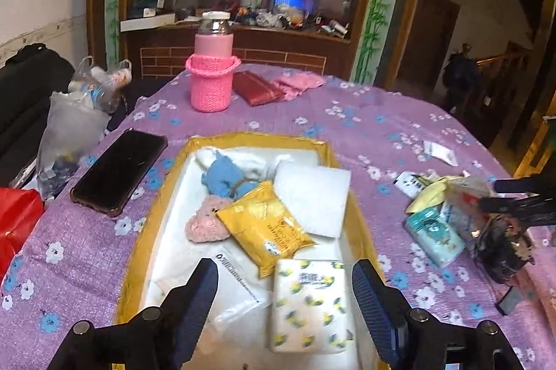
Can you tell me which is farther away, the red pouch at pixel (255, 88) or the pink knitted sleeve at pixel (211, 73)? the red pouch
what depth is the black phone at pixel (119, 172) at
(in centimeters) 27.6 cm
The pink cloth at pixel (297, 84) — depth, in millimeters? 548 mm
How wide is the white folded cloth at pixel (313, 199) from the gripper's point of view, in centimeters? 7.1 cm
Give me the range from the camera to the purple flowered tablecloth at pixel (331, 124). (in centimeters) 47.4 cm
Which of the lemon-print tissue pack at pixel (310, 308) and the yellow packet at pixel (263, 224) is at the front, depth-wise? the lemon-print tissue pack
